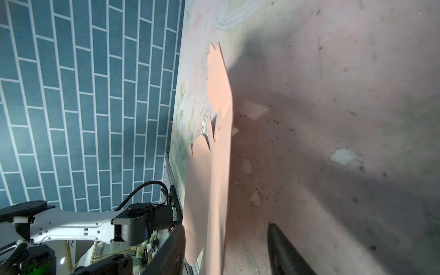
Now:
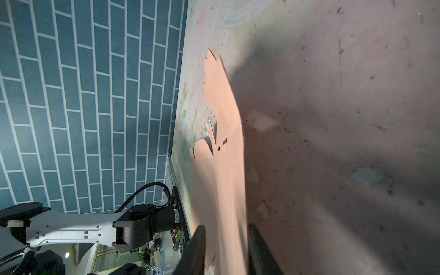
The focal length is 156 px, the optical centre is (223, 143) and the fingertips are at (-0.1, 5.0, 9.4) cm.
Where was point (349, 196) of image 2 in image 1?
[329, 176]
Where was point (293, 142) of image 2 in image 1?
[282, 132]
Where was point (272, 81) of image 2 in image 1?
[262, 78]
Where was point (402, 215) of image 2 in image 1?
[370, 187]
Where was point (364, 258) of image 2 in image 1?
[341, 229]
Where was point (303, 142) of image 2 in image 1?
[290, 131]
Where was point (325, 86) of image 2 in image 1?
[308, 80]
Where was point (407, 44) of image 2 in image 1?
[371, 40]
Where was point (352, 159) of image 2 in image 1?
[331, 142]
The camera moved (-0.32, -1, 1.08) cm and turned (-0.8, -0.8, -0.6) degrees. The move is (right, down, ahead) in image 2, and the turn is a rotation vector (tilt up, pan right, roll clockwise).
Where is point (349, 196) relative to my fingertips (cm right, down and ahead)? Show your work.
In image 1: (329, 176)
Lens distortion: small
With the camera's turn undone = (329, 176) rotated by (0.8, 0.8, 0.6) degrees = (332, 175)
Parallax in y = 175 − 196 = -21 px
Pixels from centre = 175 − 143 = 32 px
Depth = (focal length × move down − pixels from centre × move ahead) / parallax = (156 × (-1) − 32 × 1.08) / (-21) = (-156 − 34.56) / (-21) = -190.56 / (-21) = 9.1 cm
Right of the camera ≈ 7.4 cm
Down from the camera ≈ 2.9 cm
Offset = (right, down, depth) − fingertips = (7.4, 2.9, 9.1) − (-0.1, 5.0, 9.4) = (7.5, -2.1, -0.3) cm
Between the fingers? no
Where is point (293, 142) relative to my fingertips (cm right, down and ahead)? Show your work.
In image 1: (282, 132)
Lens distortion: small, but non-square pixels can throw off triangulation
Depth ≈ 12.9 cm
Right of the camera = (x − centre x) × depth / focal length = (293 − 223) × 12.9 / 156 = 5.8 cm
Down from the camera = (y − centre y) × depth / focal length = (142 − 143) × 12.9 / 156 = -0.1 cm
Offset = (right, down, depth) − fingertips = (5.8, -0.1, 12.9) − (-0.1, 5.0, 9.4) = (5.9, -5.1, 3.5) cm
Between the fingers? no
